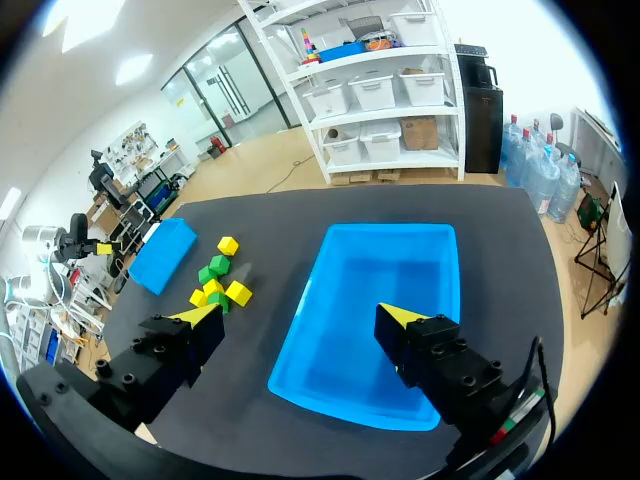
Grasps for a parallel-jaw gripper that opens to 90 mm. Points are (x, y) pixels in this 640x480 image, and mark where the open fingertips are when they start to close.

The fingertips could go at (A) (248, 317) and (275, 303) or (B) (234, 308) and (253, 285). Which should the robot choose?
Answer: B

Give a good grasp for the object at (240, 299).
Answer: [[231, 303], [254, 290]]

